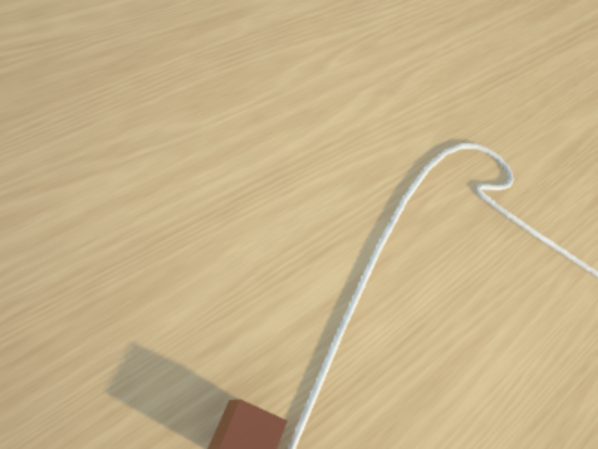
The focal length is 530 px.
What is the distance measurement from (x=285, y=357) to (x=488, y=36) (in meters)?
0.27

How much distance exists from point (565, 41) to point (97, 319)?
0.39 metres

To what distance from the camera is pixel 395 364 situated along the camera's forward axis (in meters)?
0.27

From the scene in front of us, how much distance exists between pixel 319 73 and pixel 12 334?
0.21m

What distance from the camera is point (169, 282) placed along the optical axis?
0.25 meters

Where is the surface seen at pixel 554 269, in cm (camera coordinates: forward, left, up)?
(32.7, -16.1, -2.8)

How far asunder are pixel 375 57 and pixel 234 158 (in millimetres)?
122

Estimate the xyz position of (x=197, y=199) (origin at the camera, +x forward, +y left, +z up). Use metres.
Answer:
(0.264, 0.050, 0.013)

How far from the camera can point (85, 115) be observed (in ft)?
0.85

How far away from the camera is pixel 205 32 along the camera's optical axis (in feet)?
0.97

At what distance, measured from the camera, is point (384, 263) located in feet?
0.94

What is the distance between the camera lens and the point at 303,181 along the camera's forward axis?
28.7 centimetres

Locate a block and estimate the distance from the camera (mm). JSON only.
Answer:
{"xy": [248, 436], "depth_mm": 215}

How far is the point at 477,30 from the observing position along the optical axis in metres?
0.37

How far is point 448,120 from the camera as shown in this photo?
1.103 feet
